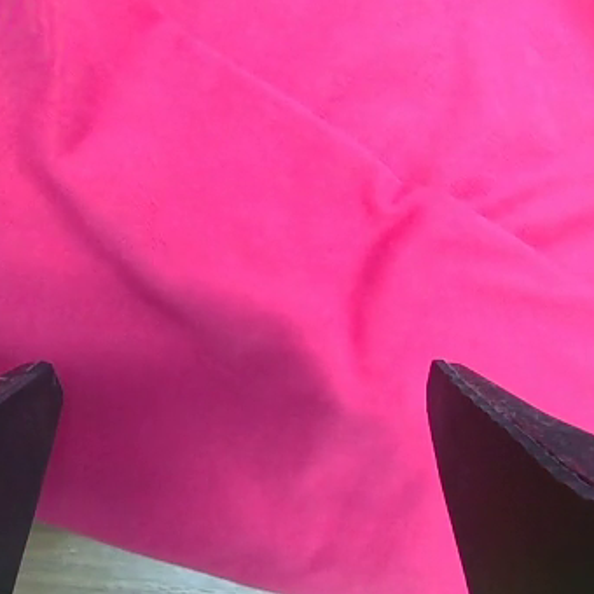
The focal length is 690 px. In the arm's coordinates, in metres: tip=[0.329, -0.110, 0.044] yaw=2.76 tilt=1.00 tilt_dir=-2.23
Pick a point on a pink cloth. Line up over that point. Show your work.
Pink cloth: pixel (247, 145)
Spot straight below the gripper: (207, 373)
Offset right in the picture ≈ 0.010 m
Offset up in the picture ≈ 0.059 m
Picture right, in the arm's axes = (cos(yaw), sin(yaw)) = (cos(2.76), sin(2.76)) = (-0.928, 0.372)
Picture up, in the arm's axes = (-sin(yaw), cos(yaw)) = (-0.372, -0.928)
Move = offset right · picture right + offset up · picture up = 0.010 · (-0.928, 0.372) + 0.059 · (-0.372, -0.928) = (-0.031, -0.051) m
Target = tip + move = (0.329, -0.110) + (-0.031, -0.051) = (0.298, -0.161) m
Distance to move = √((-0.031)² + (-0.051)²) = 0.060 m
Lined up to begin with (within 0.02 m)? 0.060 ≥ 0.02, so no
